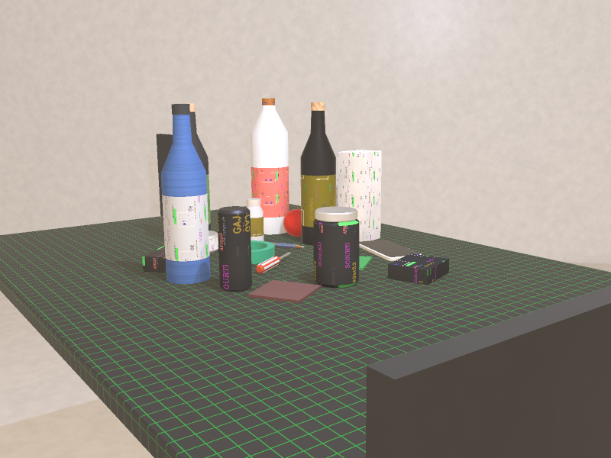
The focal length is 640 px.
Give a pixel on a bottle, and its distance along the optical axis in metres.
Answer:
(256, 219), 1.389 metres

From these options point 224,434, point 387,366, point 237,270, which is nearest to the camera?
point 387,366

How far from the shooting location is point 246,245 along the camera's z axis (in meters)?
1.033

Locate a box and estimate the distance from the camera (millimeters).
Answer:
(361,188), 1360 millimeters

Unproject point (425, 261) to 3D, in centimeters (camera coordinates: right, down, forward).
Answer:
(20.9, 5.7, 111.8)

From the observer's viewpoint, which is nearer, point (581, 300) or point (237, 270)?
point (581, 300)

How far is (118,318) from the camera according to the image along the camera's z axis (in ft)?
3.011

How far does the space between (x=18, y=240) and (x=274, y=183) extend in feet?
1.954

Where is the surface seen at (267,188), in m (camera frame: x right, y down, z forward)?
(-0.087, -0.092, 1.468)

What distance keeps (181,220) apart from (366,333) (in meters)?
0.391

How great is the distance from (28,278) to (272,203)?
55.7 cm

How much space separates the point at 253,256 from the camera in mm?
1217

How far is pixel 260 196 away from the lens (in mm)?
1477

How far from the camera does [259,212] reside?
1.391m

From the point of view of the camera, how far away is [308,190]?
4.442 feet

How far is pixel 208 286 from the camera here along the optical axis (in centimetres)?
107.3

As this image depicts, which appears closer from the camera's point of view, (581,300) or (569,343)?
(569,343)

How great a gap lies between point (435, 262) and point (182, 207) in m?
0.444

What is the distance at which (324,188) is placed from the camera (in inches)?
53.06

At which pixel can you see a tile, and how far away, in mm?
(285, 291), 1027 mm
